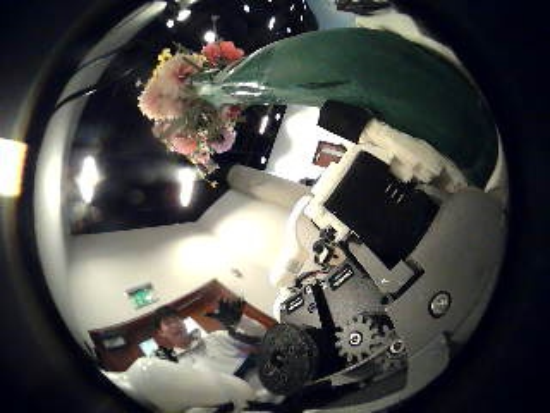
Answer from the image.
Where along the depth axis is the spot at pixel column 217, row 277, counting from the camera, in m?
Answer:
From where the picture was taken, the spot at pixel column 217, row 277 is about 1.57 m away.
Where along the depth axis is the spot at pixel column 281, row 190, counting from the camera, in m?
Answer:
From where the picture was taken, the spot at pixel column 281, row 190 is about 2.91 m away.
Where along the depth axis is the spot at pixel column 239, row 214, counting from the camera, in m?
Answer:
From where the picture was taken, the spot at pixel column 239, row 214 is about 2.98 m away.
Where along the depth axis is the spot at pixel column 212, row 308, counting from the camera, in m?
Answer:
From where the picture was taken, the spot at pixel column 212, row 308 is about 1.22 m away.
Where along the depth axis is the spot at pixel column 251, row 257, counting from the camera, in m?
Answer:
From where the picture was taken, the spot at pixel column 251, row 257 is about 2.16 m away.
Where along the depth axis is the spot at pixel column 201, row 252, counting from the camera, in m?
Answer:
From where the picture was taken, the spot at pixel column 201, row 252 is about 1.95 m away.
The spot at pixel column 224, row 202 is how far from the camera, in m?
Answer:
The estimated depth of the spot at pixel column 224, row 202 from the camera is 3.31 m.
